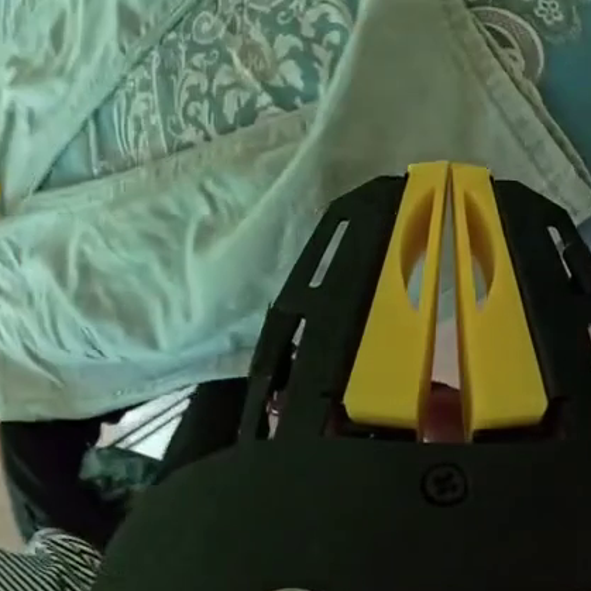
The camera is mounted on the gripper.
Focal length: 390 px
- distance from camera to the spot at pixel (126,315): 44 centimetres
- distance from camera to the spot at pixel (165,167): 37 centimetres
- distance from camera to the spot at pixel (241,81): 32 centimetres
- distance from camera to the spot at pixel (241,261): 32 centimetres
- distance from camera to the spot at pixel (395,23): 22 centimetres
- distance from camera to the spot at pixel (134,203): 40 centimetres
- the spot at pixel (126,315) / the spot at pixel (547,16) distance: 48 centimetres
